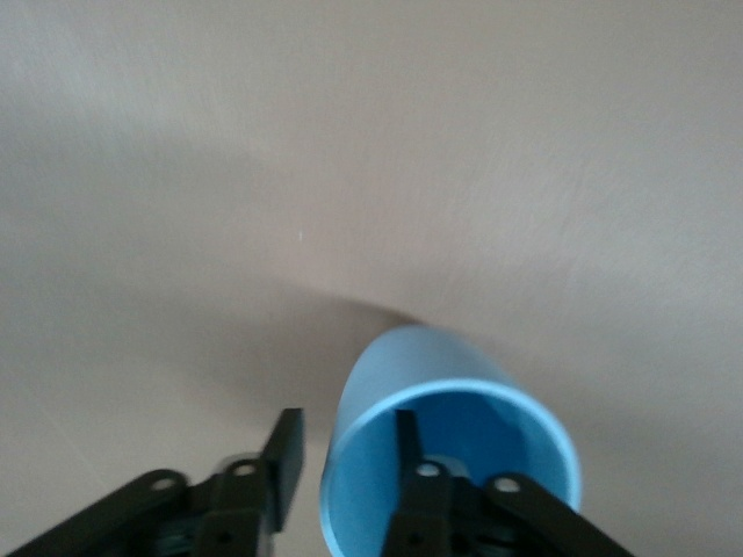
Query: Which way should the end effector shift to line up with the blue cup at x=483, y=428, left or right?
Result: Right.
